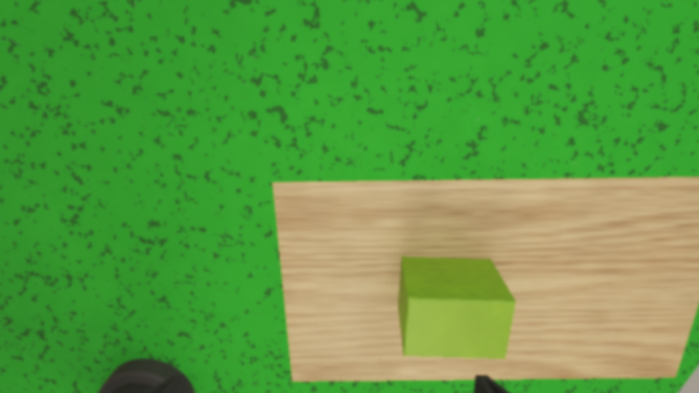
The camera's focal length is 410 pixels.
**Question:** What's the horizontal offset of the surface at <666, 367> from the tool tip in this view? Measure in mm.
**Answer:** 315 millimetres to the right

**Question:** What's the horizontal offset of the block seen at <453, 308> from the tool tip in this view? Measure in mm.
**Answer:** 77 millimetres to the right

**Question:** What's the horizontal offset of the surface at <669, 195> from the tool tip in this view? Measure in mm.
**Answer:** 270 millimetres to the right

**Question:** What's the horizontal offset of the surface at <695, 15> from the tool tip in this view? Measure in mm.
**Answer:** 254 millimetres to the right

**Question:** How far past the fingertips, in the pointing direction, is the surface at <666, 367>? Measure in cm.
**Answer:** 24.0 centimetres

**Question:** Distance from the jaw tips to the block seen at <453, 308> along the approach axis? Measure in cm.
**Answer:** 16.9 centimetres

